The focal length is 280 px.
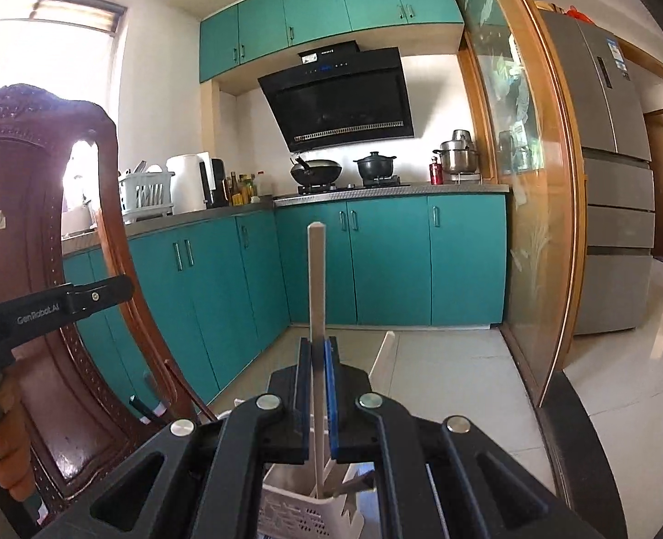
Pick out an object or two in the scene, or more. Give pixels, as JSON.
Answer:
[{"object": "upright white chopstick", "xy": [315, 271]}]

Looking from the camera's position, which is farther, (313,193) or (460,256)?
(313,193)

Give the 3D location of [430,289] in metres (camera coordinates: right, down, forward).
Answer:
(0.521, 0.106, 1.428)

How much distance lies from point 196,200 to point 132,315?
854 millimetres

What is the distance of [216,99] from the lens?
5.338 feet

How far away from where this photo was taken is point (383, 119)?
1.615 meters

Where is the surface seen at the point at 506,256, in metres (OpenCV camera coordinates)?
(0.911, -0.072, 1.265)

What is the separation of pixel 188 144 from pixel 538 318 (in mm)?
2094

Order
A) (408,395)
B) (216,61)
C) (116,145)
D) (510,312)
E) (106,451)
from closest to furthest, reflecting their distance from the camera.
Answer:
1. (106,451)
2. (116,145)
3. (408,395)
4. (510,312)
5. (216,61)

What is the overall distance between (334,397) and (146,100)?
1.810 m

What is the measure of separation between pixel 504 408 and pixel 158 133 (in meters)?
2.155

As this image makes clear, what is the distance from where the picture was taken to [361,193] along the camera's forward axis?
139.3cm

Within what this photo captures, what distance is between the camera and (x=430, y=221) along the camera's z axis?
133.8 centimetres

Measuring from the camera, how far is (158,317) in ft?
2.603

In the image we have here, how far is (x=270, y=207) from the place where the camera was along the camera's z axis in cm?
150.5

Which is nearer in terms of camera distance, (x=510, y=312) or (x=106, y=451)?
(x=106, y=451)

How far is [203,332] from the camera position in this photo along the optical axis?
3.246 feet

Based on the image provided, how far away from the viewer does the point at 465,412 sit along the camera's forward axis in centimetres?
86.6
